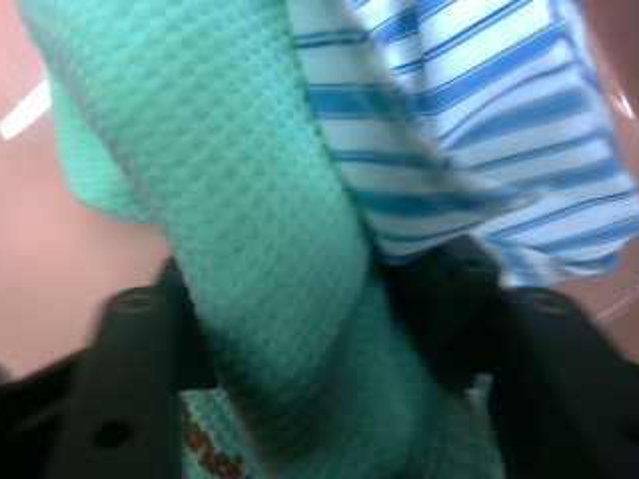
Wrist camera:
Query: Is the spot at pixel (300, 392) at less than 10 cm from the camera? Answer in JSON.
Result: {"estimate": true}
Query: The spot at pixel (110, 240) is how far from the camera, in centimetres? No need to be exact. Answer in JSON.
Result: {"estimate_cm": 11}
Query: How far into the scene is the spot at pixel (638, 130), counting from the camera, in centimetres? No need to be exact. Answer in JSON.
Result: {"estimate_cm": 12}
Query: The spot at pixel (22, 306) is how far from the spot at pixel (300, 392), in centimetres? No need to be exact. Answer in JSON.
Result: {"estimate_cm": 9}
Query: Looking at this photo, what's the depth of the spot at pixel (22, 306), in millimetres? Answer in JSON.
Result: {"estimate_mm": 114}
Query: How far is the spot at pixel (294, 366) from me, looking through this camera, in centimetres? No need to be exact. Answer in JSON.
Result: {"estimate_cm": 8}
